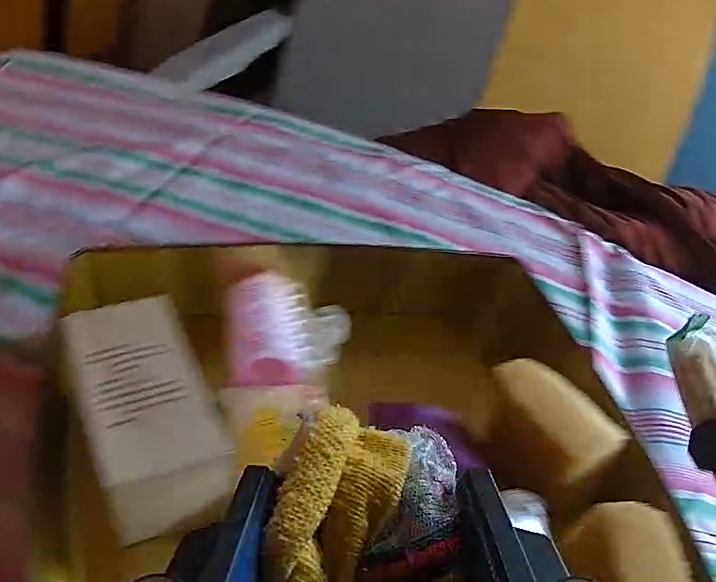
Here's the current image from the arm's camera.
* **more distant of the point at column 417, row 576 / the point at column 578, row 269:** point at column 578, row 269
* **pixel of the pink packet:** column 266, row 331
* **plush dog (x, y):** not found
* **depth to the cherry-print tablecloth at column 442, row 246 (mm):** cherry-print tablecloth not found
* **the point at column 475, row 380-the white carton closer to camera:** white carton
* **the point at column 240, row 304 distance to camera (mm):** 305
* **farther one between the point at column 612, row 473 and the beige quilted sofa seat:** beige quilted sofa seat not found
